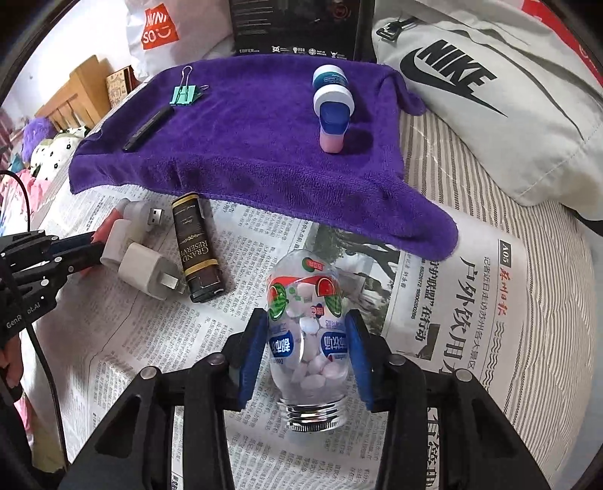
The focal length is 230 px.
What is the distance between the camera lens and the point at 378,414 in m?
0.100

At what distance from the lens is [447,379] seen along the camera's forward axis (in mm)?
67

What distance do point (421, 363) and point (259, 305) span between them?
101 mm

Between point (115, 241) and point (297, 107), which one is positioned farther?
point (297, 107)

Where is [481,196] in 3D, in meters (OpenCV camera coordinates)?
(0.162, -0.056, 0.165)

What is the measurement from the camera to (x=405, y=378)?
65 millimetres

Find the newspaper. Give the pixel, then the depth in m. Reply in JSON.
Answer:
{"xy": [452, 302], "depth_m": 0.124}

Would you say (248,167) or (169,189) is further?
(169,189)

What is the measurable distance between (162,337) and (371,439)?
136mm

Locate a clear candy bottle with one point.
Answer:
[307,339]

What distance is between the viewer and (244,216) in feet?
0.496

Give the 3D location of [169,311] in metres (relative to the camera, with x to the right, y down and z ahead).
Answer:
(-0.087, 0.034, 0.125)

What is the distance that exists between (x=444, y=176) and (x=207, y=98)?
0.275m

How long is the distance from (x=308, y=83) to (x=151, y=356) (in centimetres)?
30.2

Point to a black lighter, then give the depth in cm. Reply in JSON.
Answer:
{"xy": [198, 249], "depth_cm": 13.1}

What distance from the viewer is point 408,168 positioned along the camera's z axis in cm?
17.3

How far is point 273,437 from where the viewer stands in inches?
3.65

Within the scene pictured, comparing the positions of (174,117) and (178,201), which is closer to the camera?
(178,201)

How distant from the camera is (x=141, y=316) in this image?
0.399 ft

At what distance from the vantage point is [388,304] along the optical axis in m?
0.127
